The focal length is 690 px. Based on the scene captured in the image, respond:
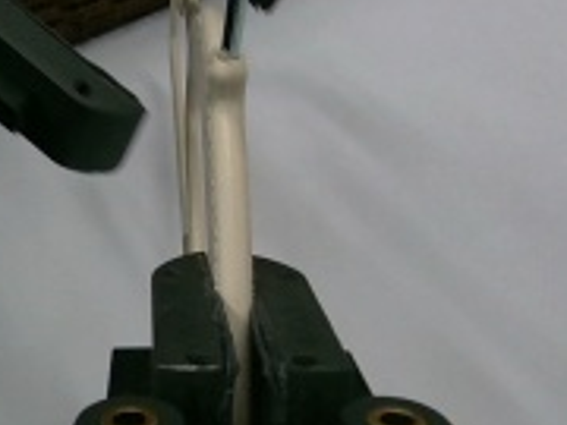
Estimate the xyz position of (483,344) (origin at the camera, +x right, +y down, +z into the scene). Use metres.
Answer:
(0.065, 0.044, 0.238)

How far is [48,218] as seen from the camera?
0.29 meters

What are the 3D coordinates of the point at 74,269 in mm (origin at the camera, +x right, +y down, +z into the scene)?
(-84, 23, 266)

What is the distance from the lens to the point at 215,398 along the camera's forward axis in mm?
74

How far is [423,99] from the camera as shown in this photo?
33.5 centimetres

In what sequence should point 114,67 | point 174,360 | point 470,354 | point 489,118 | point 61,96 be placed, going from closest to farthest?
point 174,360 < point 61,96 < point 470,354 < point 489,118 < point 114,67

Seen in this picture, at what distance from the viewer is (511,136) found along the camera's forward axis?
31.3cm

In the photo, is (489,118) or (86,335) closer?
(86,335)

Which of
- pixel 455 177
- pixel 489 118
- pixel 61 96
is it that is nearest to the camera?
pixel 61 96

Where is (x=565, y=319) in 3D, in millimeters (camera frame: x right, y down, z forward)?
(93, 37, 245)

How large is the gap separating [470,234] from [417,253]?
0.073 ft

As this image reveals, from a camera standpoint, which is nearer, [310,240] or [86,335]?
[86,335]

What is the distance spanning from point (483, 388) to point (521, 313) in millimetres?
34

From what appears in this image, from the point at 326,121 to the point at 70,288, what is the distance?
141 mm

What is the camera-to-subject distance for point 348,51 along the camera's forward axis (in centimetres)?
36.6

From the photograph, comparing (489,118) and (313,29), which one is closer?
(489,118)

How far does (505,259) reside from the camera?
10.40 inches

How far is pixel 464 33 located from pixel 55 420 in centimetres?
27.6

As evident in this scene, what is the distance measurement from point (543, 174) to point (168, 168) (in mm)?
154

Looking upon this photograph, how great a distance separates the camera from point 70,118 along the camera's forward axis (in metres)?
0.12

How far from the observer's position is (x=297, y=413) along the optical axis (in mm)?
75

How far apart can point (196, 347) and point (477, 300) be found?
190 millimetres

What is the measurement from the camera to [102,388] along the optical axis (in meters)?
0.23
